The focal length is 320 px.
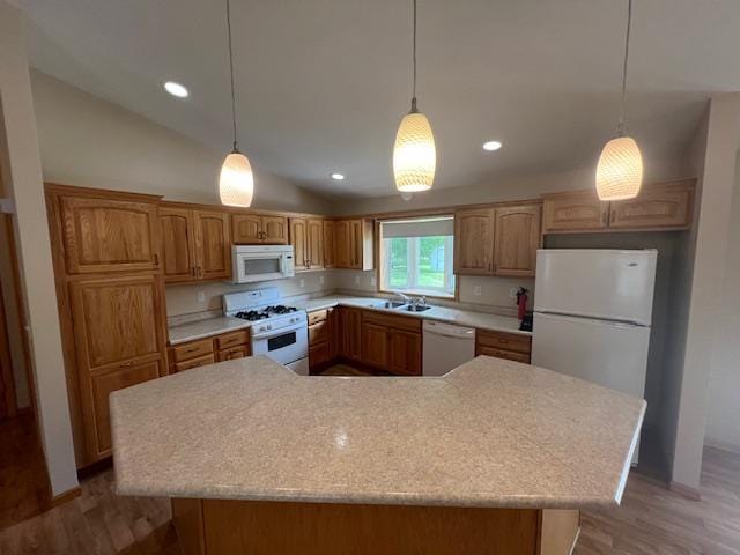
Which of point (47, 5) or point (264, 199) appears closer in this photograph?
point (47, 5)

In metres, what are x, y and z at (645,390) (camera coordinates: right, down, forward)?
(2.44, 1.00, 2.81)

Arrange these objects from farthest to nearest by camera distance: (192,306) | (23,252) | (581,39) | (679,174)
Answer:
(192,306) > (679,174) > (23,252) > (581,39)

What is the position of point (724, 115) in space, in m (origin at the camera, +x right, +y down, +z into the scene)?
(2.08, -0.95, 1.86)

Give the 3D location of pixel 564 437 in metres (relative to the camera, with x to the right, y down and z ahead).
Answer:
(0.72, 0.59, 1.17)

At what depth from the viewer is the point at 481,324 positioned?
122 inches

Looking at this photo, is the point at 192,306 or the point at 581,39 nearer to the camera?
the point at 581,39

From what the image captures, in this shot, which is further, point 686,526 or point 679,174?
point 679,174

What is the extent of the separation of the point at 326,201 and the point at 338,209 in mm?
214

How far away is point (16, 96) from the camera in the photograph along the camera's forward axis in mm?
1801

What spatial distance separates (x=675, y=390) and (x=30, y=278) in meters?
4.29

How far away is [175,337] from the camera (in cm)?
279

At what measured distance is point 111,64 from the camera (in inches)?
89.5

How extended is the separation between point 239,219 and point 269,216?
0.38 m

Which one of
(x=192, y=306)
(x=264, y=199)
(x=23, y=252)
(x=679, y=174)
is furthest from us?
(x=264, y=199)

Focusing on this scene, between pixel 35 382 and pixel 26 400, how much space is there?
1.68 metres

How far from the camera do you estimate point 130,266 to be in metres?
2.40

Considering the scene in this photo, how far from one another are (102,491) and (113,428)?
61.0 inches

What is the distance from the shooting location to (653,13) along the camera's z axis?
1.40 metres

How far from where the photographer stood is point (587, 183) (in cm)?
294

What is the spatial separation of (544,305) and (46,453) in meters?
3.72

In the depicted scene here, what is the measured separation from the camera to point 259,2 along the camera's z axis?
161 centimetres

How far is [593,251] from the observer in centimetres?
237
